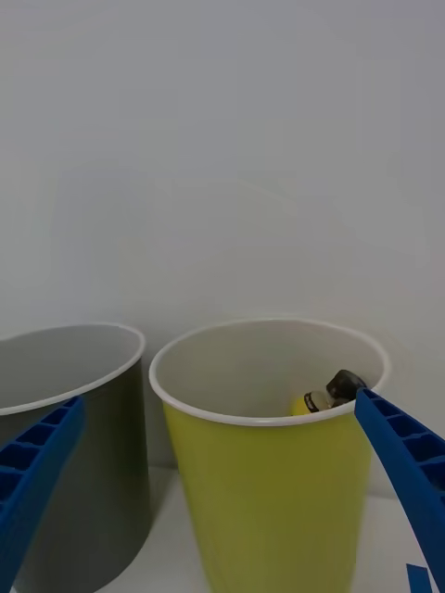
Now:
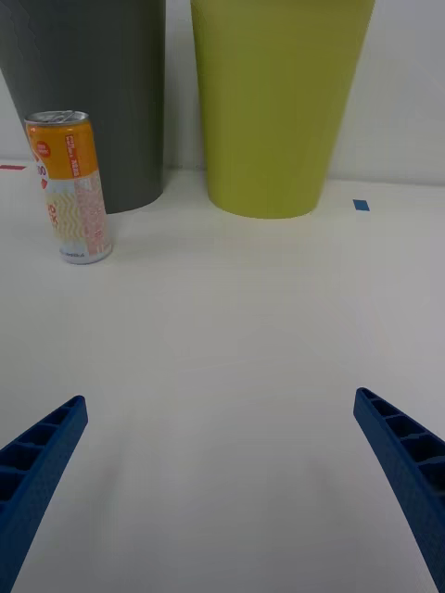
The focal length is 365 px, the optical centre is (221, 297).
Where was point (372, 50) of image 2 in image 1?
[400, 367]
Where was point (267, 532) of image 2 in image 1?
out of view
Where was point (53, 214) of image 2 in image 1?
out of view
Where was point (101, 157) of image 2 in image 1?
[48, 553]
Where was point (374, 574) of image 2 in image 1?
out of view
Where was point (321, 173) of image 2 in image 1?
[348, 567]
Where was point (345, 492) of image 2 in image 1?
out of view
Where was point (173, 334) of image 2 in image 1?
out of view
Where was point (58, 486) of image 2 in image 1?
out of view
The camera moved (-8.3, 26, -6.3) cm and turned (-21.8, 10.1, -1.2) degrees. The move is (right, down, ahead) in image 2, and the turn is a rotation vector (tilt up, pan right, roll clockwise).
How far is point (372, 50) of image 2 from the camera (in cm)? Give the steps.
Match in image 1: (400, 367)
Lens distortion: small
With the camera's turn undone = (400, 367) rotated by (21.8, -10.1, 1.2) degrees = (325, 229)
Parallax in y = 229 - 50 = 179 px
Pixels from centre = 229 - 297 = -68 px
Depth = (focal length * move down - pixels from centre * move ahead) / parallax = (365 * 26 - (-68) * (-6.3)) / 179 = (9490 - 428.4) / 179 = 9061.6 / 179 = 50.6 cm
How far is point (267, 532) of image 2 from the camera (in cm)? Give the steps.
Match in image 1: out of view, so can't triangulate
Depth by eye: about 17.8 cm
